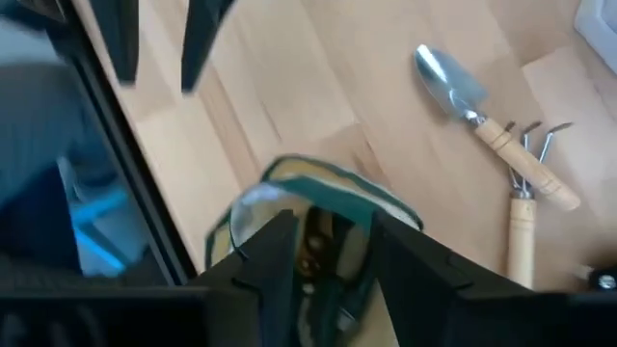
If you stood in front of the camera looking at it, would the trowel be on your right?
no
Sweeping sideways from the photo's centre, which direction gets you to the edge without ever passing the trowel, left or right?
left
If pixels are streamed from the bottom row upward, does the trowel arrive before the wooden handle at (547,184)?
no
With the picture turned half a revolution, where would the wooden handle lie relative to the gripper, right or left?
left
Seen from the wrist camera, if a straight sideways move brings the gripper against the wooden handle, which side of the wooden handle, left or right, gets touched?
left
